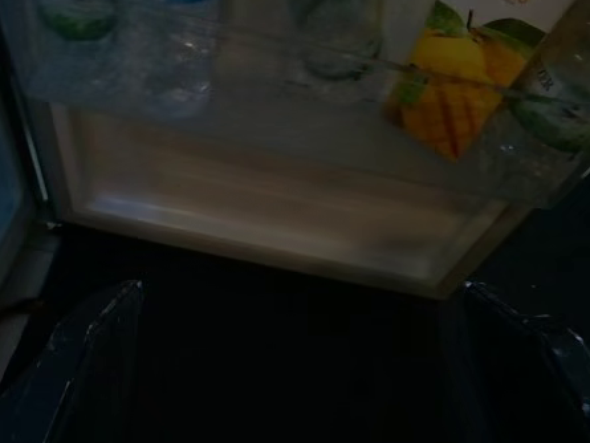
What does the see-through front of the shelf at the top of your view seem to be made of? Clear plastic
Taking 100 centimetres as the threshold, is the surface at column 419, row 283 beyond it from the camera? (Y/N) N
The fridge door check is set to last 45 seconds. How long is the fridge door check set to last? 45 seconds
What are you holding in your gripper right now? I don't appear to be holding anything.
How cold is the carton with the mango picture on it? I can't tell its temperature from a photo.
